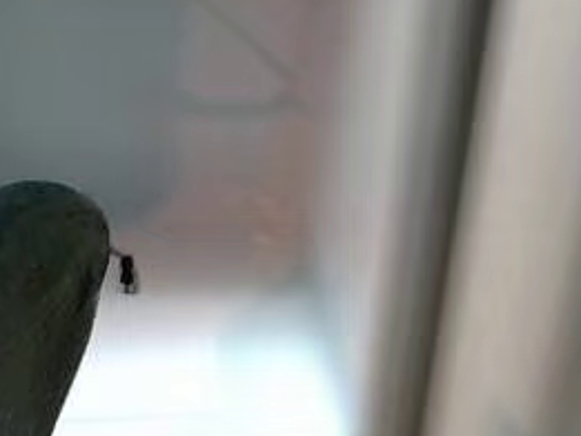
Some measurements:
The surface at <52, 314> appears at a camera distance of three inches.
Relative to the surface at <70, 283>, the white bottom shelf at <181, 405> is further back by eleven inches.
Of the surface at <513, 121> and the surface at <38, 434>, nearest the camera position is the surface at <38, 434>.
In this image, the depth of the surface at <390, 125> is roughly twelve inches.
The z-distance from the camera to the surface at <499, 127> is nine inches.
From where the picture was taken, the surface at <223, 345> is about fifteen inches away.
